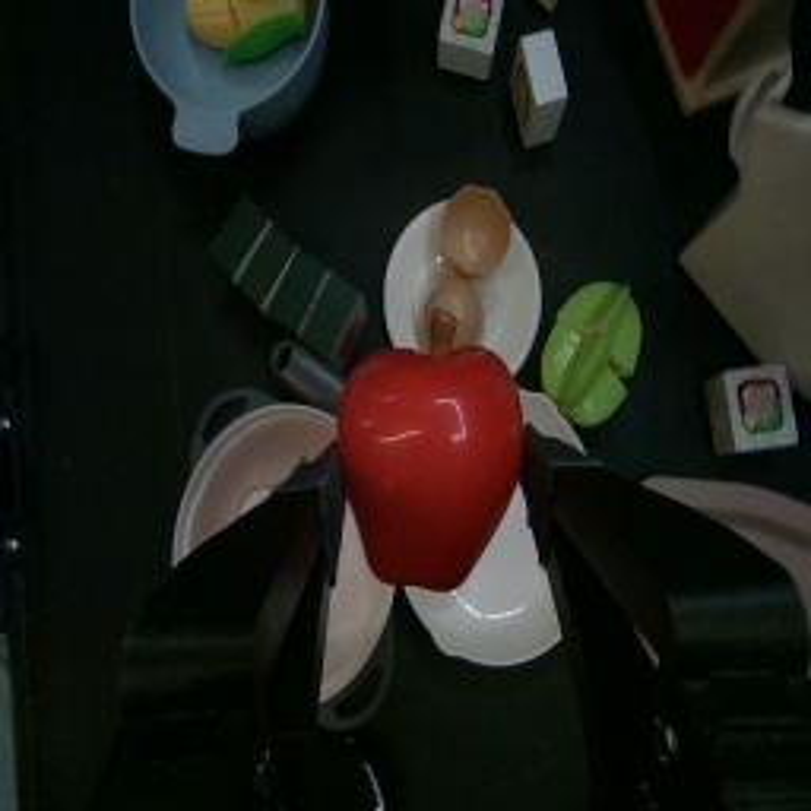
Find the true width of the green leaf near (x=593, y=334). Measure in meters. ~0.054 m
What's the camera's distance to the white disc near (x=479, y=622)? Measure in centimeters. ~28.4 cm
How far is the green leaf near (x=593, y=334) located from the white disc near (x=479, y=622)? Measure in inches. ~5.8 in
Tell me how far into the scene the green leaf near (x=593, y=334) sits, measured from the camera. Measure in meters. ~0.304 m
